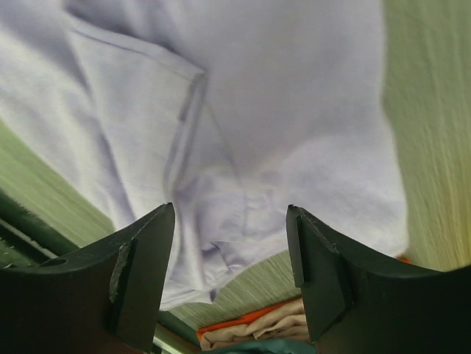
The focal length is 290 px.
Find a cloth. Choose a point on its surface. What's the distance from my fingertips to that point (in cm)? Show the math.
Where the fingertips would meet: pixel (231, 211), depth ≈ 14.9 cm
Cloth: pixel (232, 110), depth ≈ 17.3 cm
Ahead = object depth - fingertip depth = 17.3 - 14.9 = 2.4 cm
Right of the fingertips ≈ 0.1 cm
Down from the fingertips ≈ -5.7 cm
Distance = √(ahead² + right² + down²) = √(2.4² + 0.1² + (-5.7)²) = 6.2 cm
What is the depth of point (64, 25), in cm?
13.9
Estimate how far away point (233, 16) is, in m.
0.146
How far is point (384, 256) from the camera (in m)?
0.083
